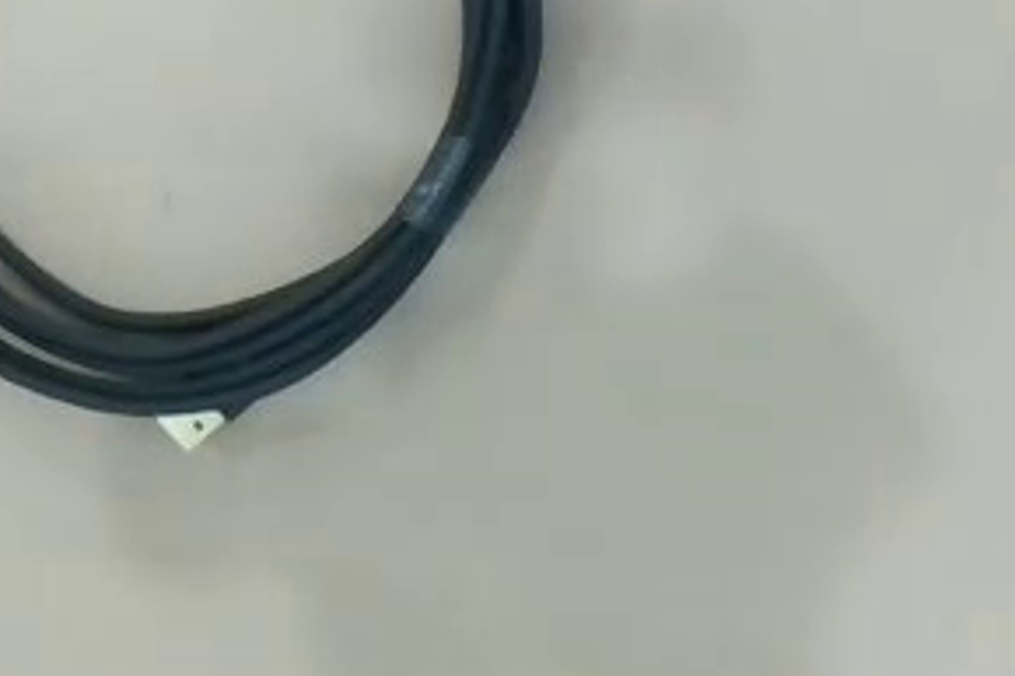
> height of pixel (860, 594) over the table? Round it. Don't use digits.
Zero centimetres.
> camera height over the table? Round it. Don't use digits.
Twenty-eight centimetres.
